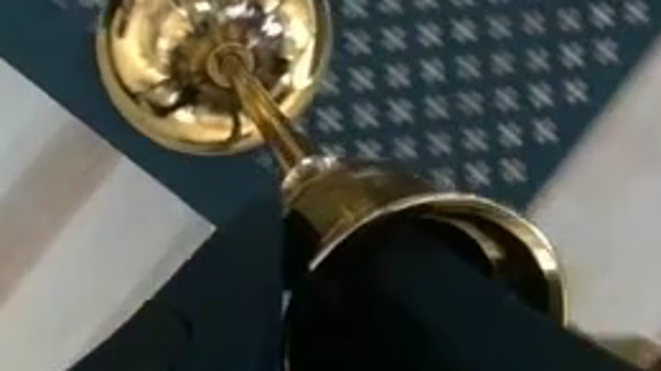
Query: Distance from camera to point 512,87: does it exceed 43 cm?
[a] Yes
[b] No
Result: b
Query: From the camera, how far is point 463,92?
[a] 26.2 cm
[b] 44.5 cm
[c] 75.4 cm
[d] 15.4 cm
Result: a
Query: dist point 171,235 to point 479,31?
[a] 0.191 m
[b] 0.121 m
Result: a
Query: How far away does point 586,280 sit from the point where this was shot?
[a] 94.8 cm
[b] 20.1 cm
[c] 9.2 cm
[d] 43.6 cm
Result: d
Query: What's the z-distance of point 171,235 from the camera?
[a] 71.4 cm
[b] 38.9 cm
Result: b
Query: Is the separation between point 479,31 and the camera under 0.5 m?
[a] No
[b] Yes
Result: b
